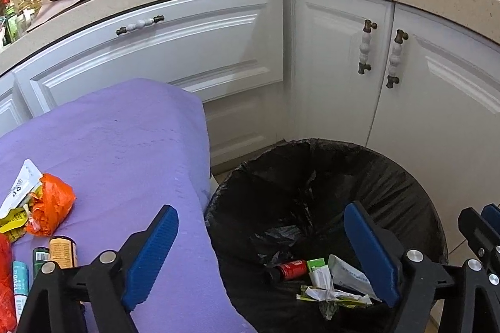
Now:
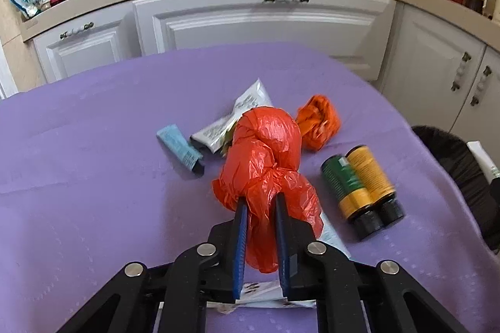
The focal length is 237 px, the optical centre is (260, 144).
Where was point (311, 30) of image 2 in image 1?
[181, 48]
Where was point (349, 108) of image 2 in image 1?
[114, 166]
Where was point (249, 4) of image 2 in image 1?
[106, 42]
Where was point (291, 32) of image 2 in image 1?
[159, 57]
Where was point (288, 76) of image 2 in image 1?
[86, 132]
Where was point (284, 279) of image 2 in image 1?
on the gripper
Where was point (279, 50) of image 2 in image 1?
[105, 94]
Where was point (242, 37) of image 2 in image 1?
[110, 78]
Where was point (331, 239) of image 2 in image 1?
hidden
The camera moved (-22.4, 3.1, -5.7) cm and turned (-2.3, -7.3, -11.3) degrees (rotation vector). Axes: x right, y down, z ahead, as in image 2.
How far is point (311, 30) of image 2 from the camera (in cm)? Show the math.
Match in image 1: (181, 48)
Lens distortion: too large to triangulate
Depth by eye: about 61.3 cm
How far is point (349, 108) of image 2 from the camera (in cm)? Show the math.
Match in image 1: (114, 166)
Lens distortion: too large to triangulate
Depth by eye: about 27.1 cm
